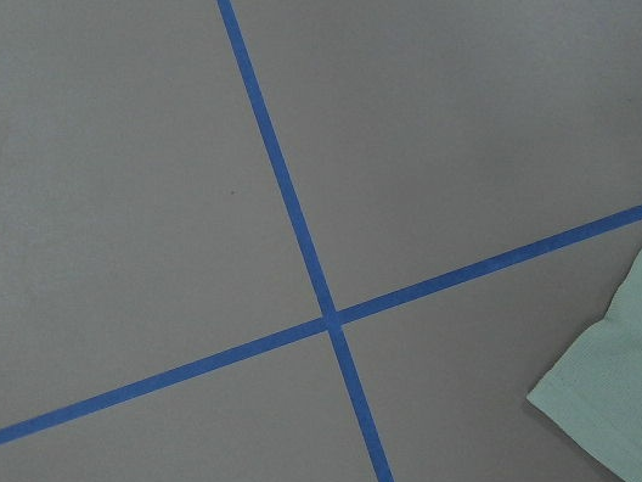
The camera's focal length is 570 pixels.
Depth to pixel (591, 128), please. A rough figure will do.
401 millimeters

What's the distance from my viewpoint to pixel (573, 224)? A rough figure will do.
390 millimeters

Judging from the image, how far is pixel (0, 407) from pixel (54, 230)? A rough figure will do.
130 millimeters

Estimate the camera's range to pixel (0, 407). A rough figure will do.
405 millimeters

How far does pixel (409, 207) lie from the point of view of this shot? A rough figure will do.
403 millimeters

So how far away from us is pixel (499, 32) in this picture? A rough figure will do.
422 millimeters

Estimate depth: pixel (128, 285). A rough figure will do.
412 millimeters

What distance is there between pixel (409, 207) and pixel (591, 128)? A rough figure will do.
143 millimeters

